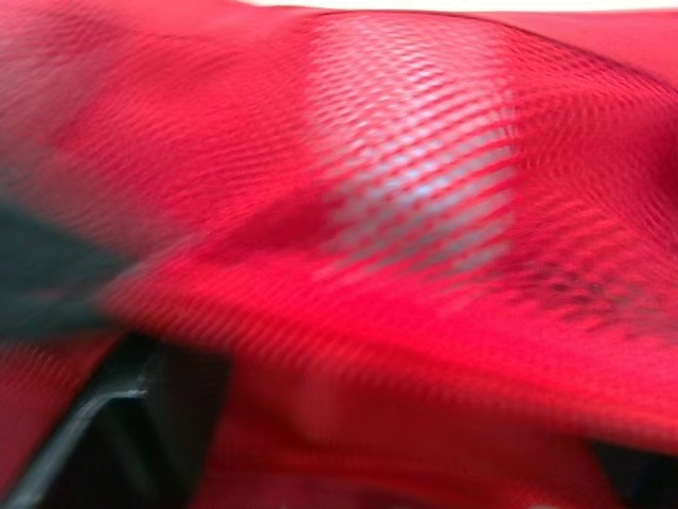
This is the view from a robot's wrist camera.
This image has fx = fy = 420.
what is distance of the point at (176, 470) to the camera
Round it. Say it as you would aloud. Answer: Six centimetres
What's the depth of the point at (129, 404) in this frame? Round it. Say it as you would aloud. Answer: Six centimetres
Find the distance between the point at (160, 336) and the camera. Round it. Say it as you would aloud. Answer: Six centimetres
What's the range from the camera to the point at (110, 392)? Round it. Say it as you would aloud. Answer: Six centimetres
Tell me how far into the scene the point at (136, 438) sits, measured from the camera. Round it. Say it as you would aloud. Answer: Six centimetres
Tell me the distance from the viewpoint to the point at (122, 419). Round it. Say it as you would aloud. Answer: Six centimetres
I want to know how far the point at (646, 464) is from the camera. Round it. Say it as you would aloud. Answer: Six centimetres
